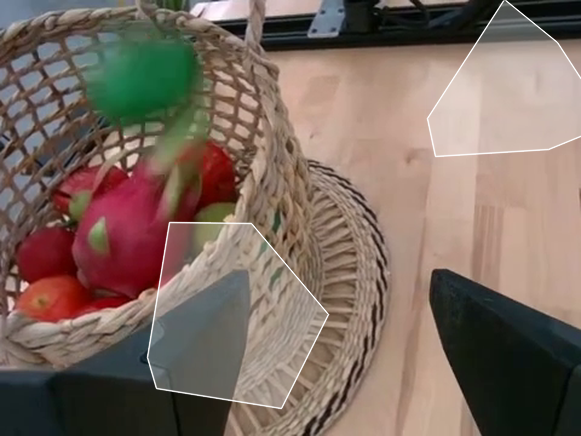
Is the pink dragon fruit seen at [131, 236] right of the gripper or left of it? left
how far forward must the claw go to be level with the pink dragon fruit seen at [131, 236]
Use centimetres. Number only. 17.0
